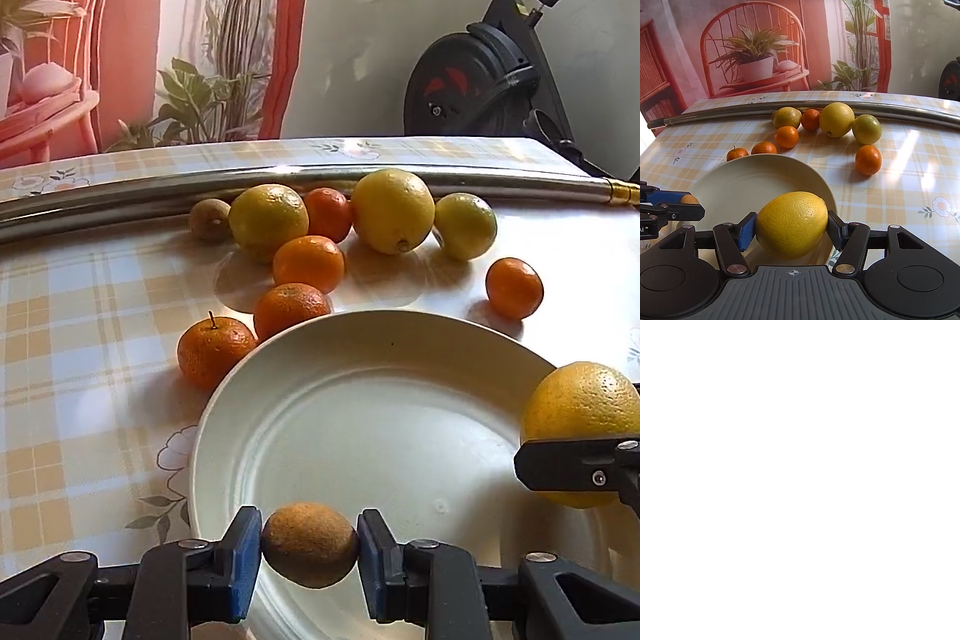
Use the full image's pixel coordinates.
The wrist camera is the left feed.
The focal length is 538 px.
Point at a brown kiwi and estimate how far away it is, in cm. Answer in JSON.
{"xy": [310, 545], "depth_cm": 13.5}
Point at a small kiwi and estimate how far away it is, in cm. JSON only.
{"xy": [211, 219], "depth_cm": 31.1}
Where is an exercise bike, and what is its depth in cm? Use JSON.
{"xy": [532, 88], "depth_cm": 98.8}
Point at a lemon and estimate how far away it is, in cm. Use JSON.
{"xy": [586, 410], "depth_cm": 18.1}
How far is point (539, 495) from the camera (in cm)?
21.9
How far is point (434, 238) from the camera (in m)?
0.367
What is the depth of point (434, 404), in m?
0.249
